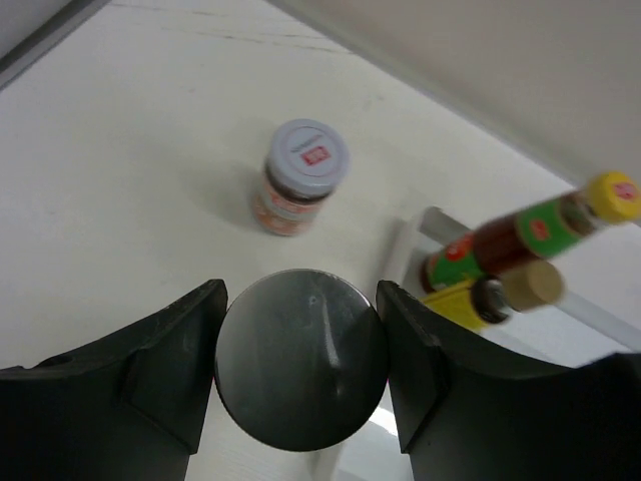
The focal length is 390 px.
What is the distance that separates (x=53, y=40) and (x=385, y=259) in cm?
38.7

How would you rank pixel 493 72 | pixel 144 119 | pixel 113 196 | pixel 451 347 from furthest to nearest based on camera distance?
pixel 493 72 > pixel 144 119 > pixel 113 196 > pixel 451 347

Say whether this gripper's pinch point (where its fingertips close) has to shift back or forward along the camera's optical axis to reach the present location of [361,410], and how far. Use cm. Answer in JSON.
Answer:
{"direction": "back", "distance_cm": 3.6}

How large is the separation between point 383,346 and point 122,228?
276 millimetres

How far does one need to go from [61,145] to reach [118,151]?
1.79 inches

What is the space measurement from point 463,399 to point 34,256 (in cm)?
33.6

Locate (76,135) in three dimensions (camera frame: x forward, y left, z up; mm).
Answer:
(343, 210, 98)

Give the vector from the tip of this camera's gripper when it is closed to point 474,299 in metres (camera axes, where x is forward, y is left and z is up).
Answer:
(0.125, -0.118, -0.021)

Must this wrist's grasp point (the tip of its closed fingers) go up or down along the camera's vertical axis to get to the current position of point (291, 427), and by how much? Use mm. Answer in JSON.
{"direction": "down", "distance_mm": 35}

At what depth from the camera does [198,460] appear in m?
0.282

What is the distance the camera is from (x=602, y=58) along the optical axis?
0.413 meters

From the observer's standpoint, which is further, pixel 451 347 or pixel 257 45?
pixel 257 45

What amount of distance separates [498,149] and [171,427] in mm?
519

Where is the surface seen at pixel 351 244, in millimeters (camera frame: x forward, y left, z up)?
(385, -37, 2)

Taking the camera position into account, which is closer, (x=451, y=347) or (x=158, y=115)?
(x=451, y=347)

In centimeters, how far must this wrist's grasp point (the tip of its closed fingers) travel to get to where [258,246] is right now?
21.2

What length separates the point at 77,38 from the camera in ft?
1.243

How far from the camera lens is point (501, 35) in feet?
1.430

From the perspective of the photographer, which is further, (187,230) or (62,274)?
(187,230)

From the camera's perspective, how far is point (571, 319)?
1.416 feet

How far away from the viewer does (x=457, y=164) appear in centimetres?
47.0

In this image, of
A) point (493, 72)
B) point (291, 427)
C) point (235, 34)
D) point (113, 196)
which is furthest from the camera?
point (493, 72)

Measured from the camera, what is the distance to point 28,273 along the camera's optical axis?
293mm

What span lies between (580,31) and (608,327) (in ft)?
1.040

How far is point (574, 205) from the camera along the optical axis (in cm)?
24.5

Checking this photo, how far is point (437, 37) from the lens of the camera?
0.468 meters

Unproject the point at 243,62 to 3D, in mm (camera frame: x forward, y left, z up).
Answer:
(429, 76, 203)
